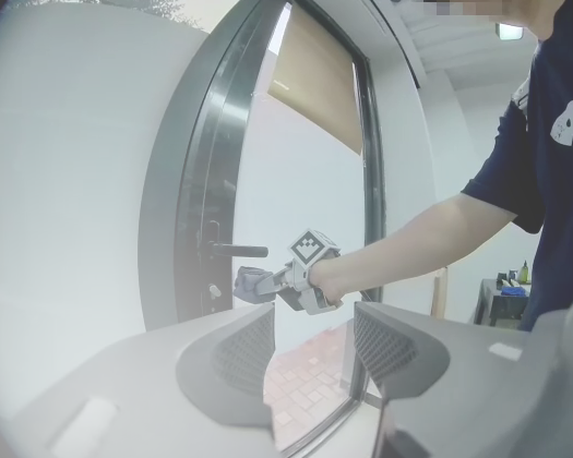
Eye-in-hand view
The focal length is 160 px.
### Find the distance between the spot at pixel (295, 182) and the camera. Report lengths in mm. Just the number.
517

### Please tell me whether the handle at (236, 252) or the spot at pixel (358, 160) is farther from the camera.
spot at pixel (358, 160)

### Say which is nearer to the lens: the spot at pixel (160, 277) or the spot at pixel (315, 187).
spot at pixel (160, 277)

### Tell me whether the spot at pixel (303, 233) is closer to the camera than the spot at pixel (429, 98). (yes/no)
yes

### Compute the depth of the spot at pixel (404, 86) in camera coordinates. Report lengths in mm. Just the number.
709

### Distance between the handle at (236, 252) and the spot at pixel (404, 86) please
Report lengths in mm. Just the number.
1366

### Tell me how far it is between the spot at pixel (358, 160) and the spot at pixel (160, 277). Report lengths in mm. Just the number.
881

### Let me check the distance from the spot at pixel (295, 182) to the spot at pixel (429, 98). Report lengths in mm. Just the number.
1752

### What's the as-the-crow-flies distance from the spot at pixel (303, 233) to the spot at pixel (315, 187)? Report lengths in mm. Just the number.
293

